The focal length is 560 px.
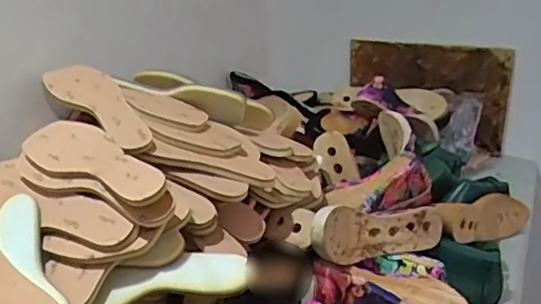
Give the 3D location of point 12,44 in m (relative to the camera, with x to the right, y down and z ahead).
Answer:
(-0.375, -0.156, 0.820)

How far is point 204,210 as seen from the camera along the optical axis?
2.453 feet

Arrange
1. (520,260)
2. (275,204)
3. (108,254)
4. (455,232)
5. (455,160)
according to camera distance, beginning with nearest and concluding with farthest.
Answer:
(108,254) → (275,204) → (455,232) → (520,260) → (455,160)

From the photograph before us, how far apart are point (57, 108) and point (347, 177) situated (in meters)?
0.503

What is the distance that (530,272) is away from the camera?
1.442 meters

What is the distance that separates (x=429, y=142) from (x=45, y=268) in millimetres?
817

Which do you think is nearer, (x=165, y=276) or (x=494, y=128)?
(x=165, y=276)

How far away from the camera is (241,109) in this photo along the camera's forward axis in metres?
0.875

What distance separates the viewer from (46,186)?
70.5 cm

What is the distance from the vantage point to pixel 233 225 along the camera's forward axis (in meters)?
0.767

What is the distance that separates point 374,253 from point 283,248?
145mm

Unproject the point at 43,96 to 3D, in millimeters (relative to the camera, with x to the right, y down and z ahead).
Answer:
(-357, -86, 886)

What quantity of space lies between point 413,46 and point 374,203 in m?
0.602

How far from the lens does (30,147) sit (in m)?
0.740

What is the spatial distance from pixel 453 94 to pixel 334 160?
49.5 centimetres

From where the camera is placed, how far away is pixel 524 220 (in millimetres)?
1042

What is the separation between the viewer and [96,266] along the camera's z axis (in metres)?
0.644

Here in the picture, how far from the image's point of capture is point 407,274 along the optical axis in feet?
2.614

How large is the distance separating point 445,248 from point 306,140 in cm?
31.9

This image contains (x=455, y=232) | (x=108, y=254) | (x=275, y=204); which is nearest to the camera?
(x=108, y=254)

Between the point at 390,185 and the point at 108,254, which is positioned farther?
the point at 390,185

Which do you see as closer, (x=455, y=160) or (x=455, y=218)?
(x=455, y=218)

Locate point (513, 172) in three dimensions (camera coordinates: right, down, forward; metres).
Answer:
(0.557, 0.048, 1.293)
